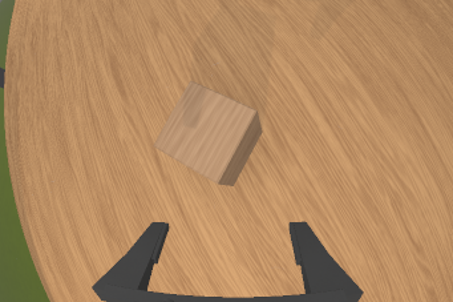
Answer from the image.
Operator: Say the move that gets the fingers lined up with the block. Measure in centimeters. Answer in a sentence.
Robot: Aligning the claw with the block in the end effector's frame takes 1.4 centimetres left and 3.0 centimetres up.
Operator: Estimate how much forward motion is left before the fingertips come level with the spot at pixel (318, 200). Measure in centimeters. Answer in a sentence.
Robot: To be level with the spot at pixel (318, 200), the gripper must still advance 7.3 centimetres.
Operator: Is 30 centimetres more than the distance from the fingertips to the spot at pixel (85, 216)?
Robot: Yes
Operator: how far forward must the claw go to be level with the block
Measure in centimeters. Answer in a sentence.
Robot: The approach depth from the fingertips to the block is about 5.6 centimetres.
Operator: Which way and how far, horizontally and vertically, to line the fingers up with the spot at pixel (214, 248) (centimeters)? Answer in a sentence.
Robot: To face the spot at pixel (214, 248) head-on, the hand should translate 1.8 centimetres left and 8.2 centimetres down.
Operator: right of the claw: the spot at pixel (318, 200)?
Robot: Yes
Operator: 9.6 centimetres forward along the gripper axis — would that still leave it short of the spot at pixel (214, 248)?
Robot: No
